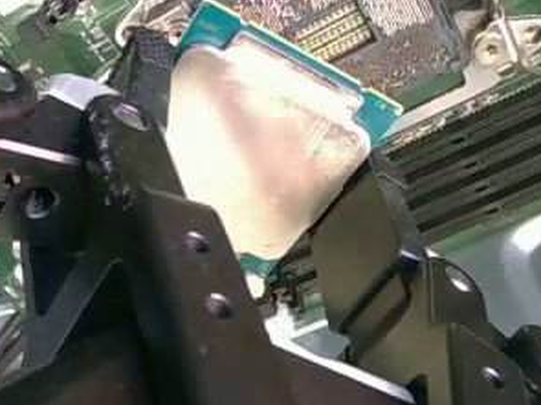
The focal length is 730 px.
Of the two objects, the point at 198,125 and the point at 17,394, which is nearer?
the point at 17,394

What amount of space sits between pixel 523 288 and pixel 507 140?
46mm

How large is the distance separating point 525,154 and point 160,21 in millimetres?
116

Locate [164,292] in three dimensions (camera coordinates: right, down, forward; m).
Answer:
(-0.011, 0.009, 0.076)

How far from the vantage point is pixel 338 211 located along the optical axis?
15.0 cm

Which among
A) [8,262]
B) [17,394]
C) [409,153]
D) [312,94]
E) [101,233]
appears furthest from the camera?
[8,262]

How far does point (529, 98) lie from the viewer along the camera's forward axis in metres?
0.21

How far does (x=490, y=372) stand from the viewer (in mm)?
99

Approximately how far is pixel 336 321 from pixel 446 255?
12.4 centimetres

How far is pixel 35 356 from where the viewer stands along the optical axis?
3.77 inches

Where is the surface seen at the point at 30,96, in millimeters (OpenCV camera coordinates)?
(-34, -15, 101)

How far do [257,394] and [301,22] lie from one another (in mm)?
140

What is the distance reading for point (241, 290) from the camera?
0.08 metres

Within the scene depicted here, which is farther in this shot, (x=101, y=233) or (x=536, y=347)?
(x=536, y=347)

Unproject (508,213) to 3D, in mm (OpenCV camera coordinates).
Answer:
(76, 3, 239)

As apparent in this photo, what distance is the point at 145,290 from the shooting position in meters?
0.08

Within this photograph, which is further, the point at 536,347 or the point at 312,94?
the point at 312,94

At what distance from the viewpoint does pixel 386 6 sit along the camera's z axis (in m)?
0.19

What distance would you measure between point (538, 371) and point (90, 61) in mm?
140

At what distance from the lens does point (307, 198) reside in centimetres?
15.0

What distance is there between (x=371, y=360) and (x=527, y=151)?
12.9cm

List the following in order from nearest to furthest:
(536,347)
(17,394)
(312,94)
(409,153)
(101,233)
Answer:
(17,394), (101,233), (536,347), (312,94), (409,153)

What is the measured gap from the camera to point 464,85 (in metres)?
0.21
